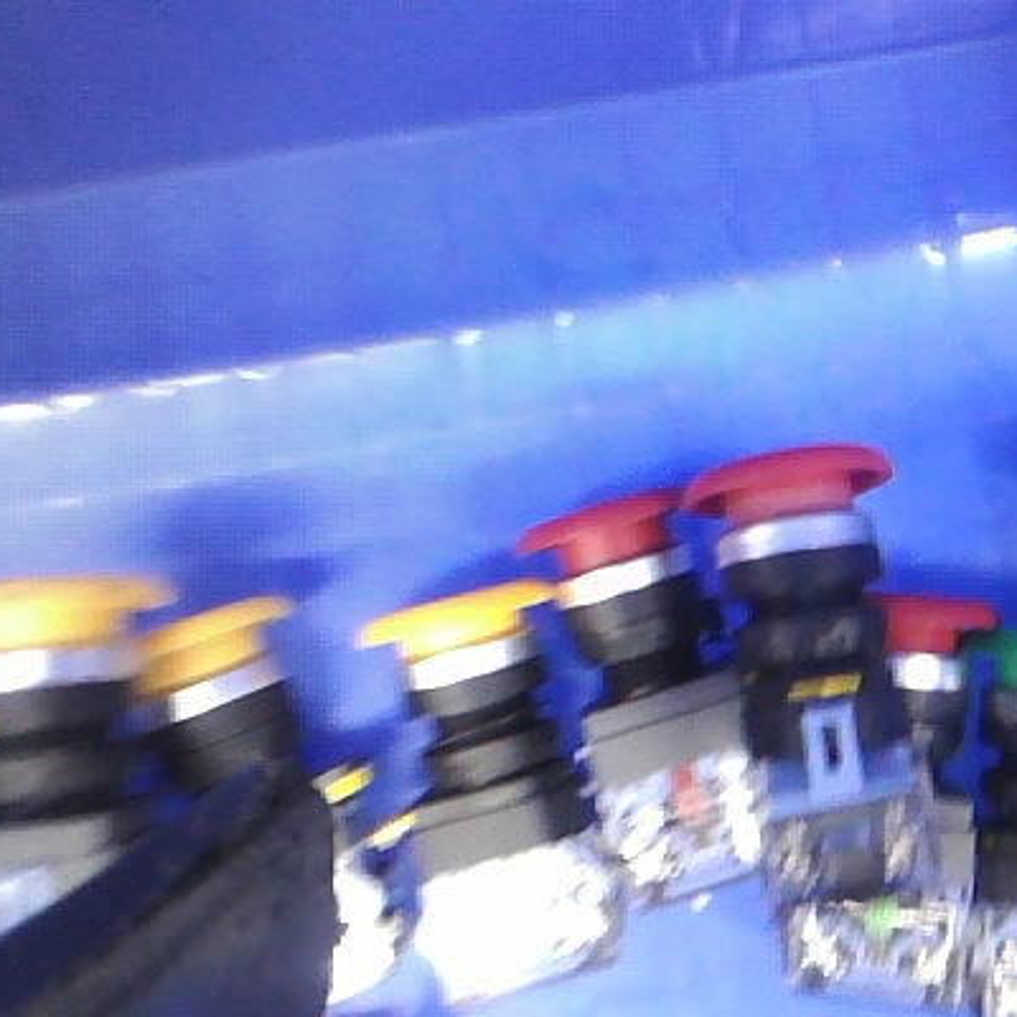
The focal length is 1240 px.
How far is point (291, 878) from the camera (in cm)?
9.9
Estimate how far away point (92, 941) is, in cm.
7.7
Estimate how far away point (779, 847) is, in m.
0.21
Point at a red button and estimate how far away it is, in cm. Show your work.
Pixel: (817, 476)
Edges: (684, 502), (892, 466)
Size in the image = √((892 - 684)² + (502 - 466)²) = 211 px
Physical size ≈ 3.7 cm
Distance = focal length · physical size / size in the image = 1240 · 3.7 / 211 = 21.7 cm
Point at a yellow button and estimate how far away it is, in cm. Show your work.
Pixel: (202, 647)
Edges: (201, 612), (223, 672)
Size in the image = √((223 - 201)² + (672 - 612)²) = 64 px
Physical size ≈ 1.2 cm
Distance = focal length · physical size / size in the image = 1240 · 1.2 / 64 = 23.2 cm
